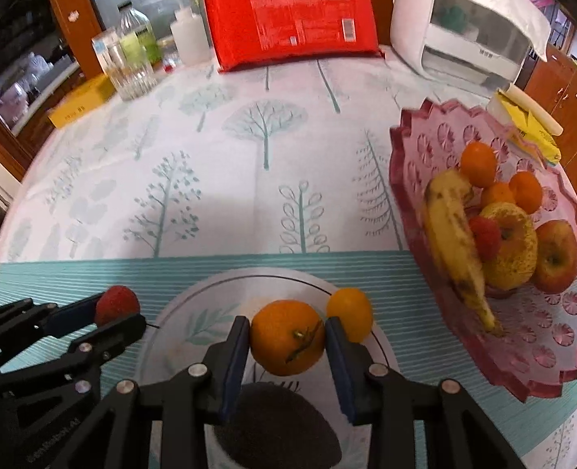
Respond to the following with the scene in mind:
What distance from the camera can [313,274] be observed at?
184mm

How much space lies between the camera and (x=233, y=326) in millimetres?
105

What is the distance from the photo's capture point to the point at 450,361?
0.475ft

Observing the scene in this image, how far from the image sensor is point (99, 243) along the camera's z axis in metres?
0.21

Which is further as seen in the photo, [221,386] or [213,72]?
[213,72]

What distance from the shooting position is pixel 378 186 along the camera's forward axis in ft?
0.72

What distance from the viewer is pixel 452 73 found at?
0.32 metres

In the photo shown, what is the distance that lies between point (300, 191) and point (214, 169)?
0.09 m

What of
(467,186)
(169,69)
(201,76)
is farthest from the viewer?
(169,69)

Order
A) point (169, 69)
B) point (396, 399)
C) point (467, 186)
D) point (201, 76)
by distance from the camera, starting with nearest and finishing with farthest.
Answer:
point (396, 399) < point (467, 186) < point (201, 76) < point (169, 69)

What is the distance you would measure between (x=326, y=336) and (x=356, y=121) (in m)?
0.25

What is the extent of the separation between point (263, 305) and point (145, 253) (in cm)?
11.9

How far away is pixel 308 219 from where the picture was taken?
0.675 feet

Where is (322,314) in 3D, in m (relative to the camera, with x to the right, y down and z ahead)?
(0.025, 0.056, 0.169)

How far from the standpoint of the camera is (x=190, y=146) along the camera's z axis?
0.26 m

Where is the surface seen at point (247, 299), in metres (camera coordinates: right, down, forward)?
(-0.030, 0.048, 0.177)

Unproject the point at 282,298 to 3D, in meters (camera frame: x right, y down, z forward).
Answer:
(-0.005, 0.046, 0.176)

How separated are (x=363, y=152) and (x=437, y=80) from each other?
0.975ft

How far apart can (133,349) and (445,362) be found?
25.0 centimetres

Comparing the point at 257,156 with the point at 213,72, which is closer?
the point at 257,156

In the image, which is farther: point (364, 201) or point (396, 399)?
point (364, 201)

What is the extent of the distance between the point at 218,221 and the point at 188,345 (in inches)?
4.16

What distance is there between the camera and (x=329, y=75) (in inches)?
12.74
